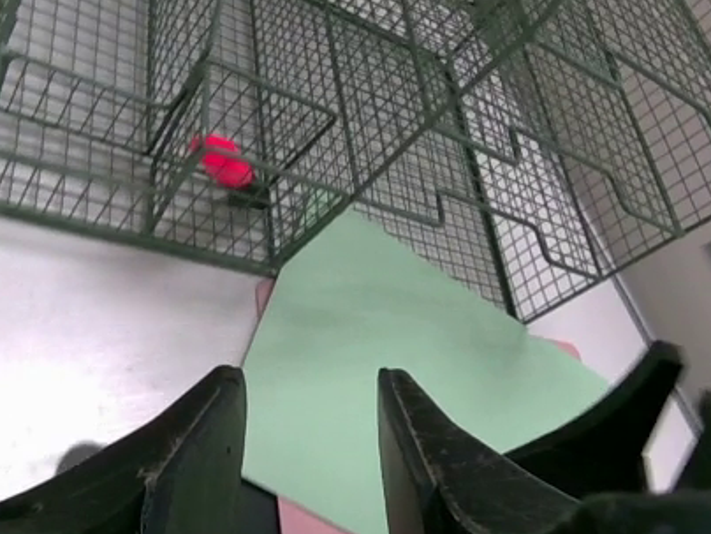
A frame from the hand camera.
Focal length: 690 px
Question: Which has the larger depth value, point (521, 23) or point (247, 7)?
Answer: point (247, 7)

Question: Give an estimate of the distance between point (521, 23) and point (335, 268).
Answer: 20.6 centimeters

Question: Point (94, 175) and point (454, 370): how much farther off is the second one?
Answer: 13.1 centimeters

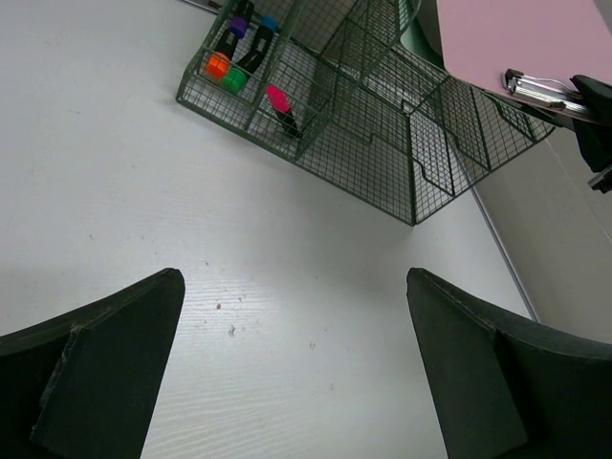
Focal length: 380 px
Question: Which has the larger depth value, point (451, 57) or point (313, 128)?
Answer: point (313, 128)

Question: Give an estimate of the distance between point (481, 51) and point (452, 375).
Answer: 34.6 centimeters

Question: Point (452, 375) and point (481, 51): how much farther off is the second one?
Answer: 24.4 centimeters

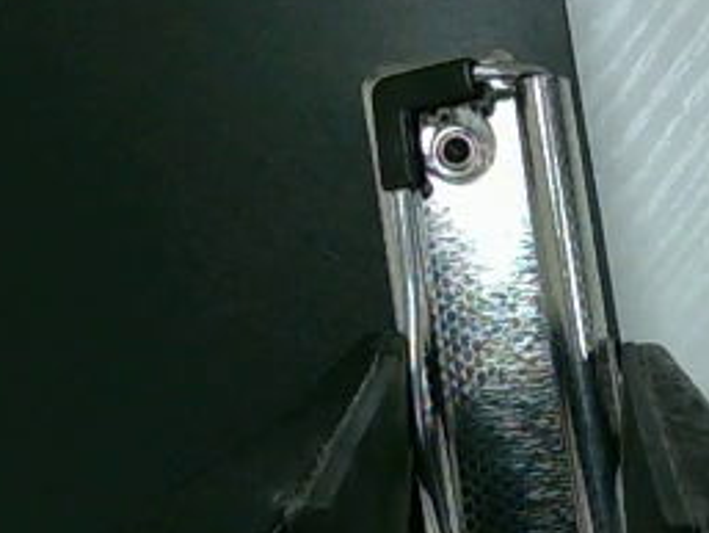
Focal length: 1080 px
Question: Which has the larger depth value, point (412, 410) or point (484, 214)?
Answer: point (484, 214)

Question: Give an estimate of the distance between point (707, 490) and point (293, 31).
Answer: 12.6 centimeters

